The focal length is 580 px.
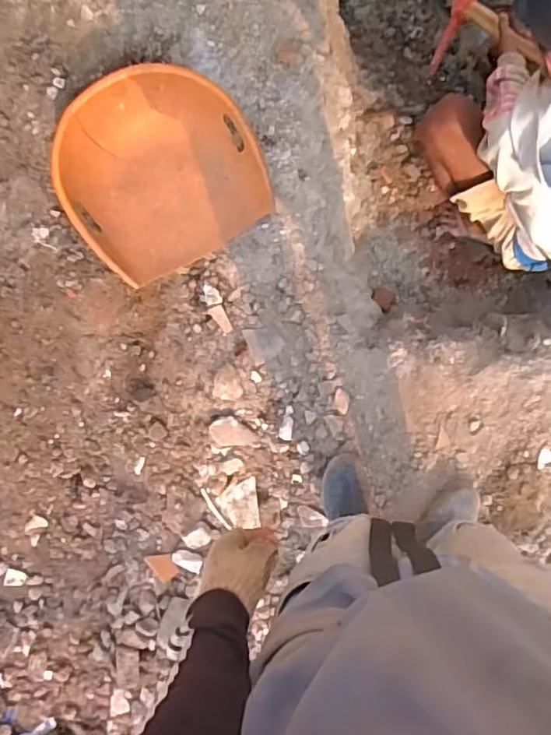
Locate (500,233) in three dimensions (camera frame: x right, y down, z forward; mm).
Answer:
(513, -306, 1322)

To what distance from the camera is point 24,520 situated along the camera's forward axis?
134.8cm

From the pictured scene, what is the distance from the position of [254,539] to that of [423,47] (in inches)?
61.73

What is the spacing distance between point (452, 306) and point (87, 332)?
923 millimetres

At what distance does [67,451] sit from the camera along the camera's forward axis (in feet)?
4.389

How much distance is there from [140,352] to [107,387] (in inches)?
4.49

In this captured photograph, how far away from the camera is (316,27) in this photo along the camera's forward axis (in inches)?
55.34

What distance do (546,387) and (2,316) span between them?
1.262 metres

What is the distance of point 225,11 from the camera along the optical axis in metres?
1.366

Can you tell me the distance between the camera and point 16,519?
1.347m

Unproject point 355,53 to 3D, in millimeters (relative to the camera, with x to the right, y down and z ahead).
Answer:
(230, -904, 1670)

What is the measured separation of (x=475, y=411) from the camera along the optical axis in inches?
50.53

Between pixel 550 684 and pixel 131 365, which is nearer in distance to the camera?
pixel 550 684

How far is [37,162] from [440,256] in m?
1.063

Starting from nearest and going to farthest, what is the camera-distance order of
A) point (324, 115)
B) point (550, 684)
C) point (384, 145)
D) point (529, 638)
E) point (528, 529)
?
point (550, 684) → point (529, 638) → point (528, 529) → point (324, 115) → point (384, 145)

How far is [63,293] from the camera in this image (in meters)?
1.363

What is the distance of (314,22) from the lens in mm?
1399

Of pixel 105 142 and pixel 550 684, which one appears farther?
pixel 105 142

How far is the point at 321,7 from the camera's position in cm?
153.5

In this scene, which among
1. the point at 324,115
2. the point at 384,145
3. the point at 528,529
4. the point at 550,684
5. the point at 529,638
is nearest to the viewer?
the point at 550,684

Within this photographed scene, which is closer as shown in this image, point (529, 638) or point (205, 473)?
point (529, 638)

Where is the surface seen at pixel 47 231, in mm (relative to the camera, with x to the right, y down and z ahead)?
(-539, -322, 1375)

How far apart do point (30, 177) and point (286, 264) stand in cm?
65.6
